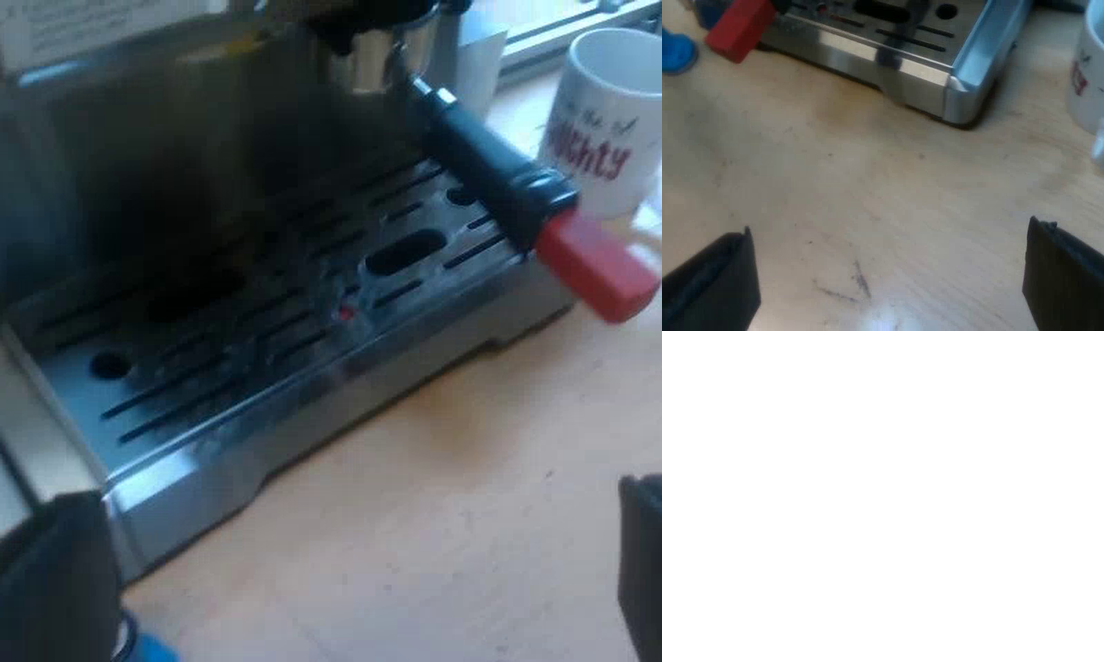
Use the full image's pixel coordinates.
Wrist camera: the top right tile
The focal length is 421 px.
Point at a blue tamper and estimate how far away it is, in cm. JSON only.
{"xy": [675, 51], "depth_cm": 45.0}
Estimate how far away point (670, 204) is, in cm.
39.9
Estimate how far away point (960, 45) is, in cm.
34.4
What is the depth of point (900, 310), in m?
0.323
